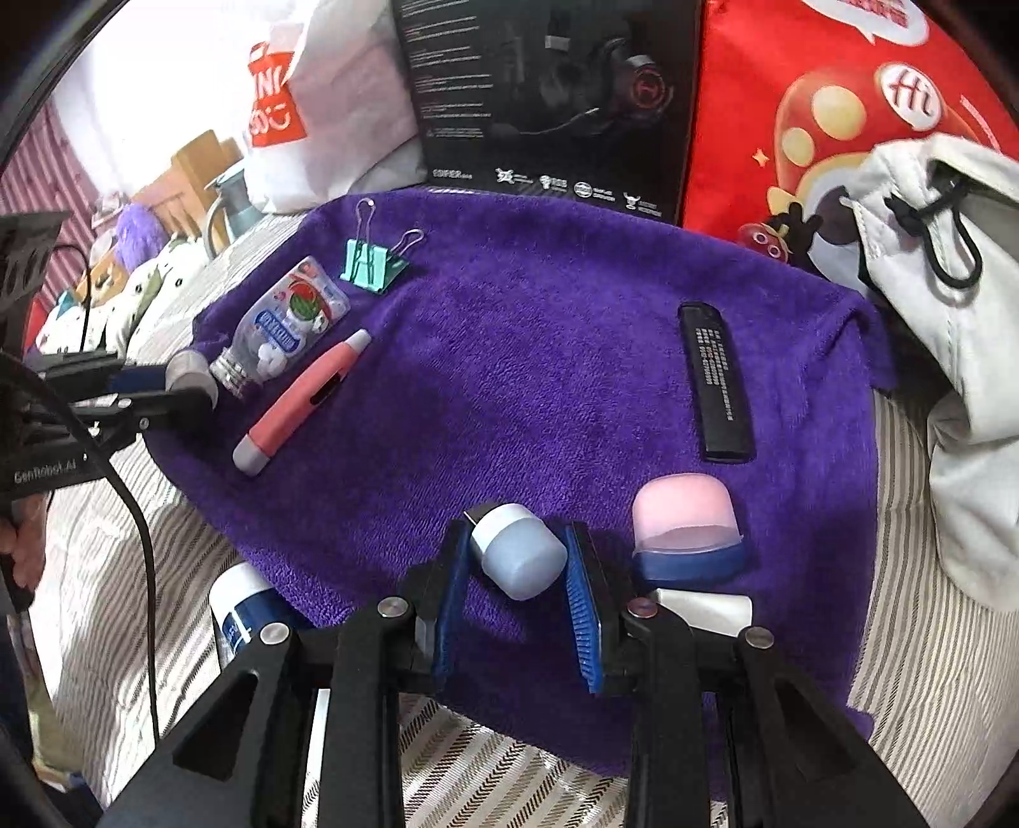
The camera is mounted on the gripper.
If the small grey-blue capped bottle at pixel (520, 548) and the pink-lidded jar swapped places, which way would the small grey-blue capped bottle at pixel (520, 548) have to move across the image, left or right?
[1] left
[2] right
[2] right

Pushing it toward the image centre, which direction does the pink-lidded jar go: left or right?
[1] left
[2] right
[1] left

